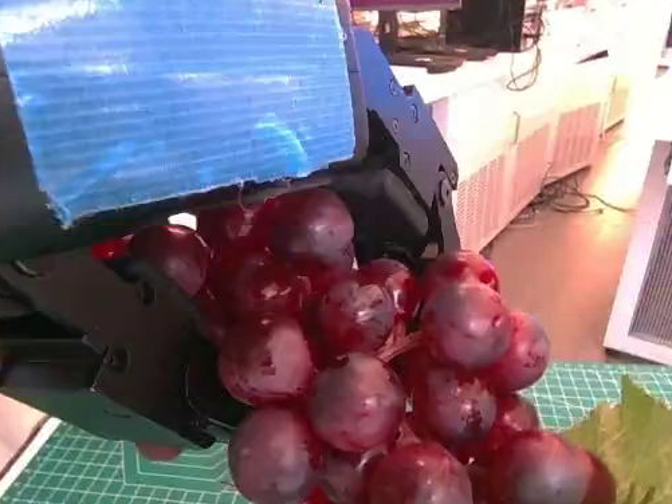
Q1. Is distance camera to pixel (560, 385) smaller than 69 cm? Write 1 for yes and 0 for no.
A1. 1

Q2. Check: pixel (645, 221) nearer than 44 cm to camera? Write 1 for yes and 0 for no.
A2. 0

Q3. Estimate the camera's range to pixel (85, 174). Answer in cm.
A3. 5.4

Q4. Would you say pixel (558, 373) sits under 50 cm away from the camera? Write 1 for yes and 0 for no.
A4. 1

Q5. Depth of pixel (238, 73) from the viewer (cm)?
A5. 6.4

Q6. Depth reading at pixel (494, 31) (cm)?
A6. 168.0

